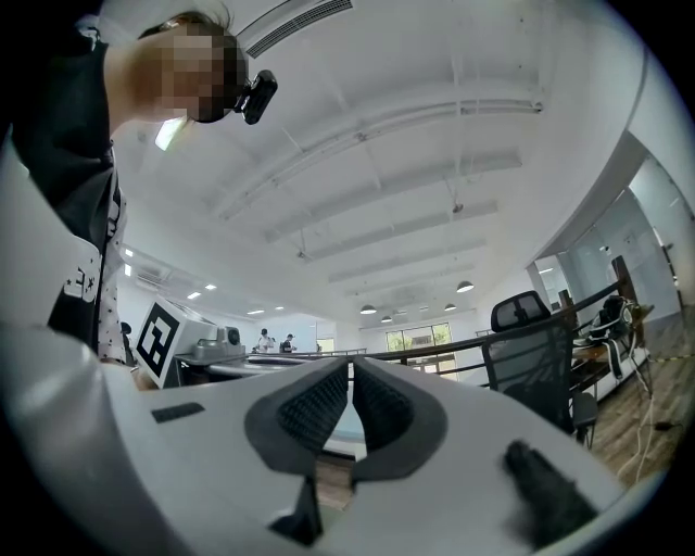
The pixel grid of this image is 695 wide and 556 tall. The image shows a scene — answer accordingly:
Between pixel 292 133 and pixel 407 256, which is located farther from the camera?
pixel 407 256

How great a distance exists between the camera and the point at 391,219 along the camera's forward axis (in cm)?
360.7

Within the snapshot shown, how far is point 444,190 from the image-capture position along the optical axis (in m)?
2.777

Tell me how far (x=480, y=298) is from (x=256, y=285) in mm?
7334

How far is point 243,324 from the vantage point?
5.253 meters

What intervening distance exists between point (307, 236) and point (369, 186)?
1.930m

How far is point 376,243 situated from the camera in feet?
14.008

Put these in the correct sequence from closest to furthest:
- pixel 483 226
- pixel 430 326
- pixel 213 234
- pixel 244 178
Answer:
pixel 244 178
pixel 213 234
pixel 483 226
pixel 430 326

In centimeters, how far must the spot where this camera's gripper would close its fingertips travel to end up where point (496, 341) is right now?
110.8

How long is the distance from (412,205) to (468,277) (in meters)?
4.139

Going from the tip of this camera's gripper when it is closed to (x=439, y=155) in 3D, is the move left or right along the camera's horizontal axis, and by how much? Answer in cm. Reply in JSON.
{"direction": "right", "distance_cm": 137.3}

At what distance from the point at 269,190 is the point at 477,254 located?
5.856 m

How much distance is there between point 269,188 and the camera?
7.125 feet

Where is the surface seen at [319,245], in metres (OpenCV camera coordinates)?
(-0.938, -0.827, 4.351)

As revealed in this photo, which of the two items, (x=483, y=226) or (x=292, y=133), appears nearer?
(x=292, y=133)

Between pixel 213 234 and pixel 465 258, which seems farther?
pixel 465 258

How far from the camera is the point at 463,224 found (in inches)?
141.48

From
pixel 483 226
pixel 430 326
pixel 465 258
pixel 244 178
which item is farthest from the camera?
pixel 430 326

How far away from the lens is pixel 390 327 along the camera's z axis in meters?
6.154

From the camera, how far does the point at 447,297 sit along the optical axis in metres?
5.735

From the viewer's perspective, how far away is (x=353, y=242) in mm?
4232

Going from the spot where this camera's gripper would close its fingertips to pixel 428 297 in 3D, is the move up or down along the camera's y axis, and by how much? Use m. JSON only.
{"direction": "down", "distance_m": 0.754}

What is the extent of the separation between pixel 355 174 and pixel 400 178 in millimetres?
793

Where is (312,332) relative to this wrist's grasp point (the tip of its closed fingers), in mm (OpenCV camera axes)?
(-1405, 1862, 5114)

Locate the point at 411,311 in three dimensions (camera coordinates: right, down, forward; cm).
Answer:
(220.5, 135.8, 603.3)

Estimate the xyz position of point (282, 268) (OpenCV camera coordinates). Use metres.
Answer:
(-1.867, -0.193, 4.054)

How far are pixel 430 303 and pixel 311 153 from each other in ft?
19.699
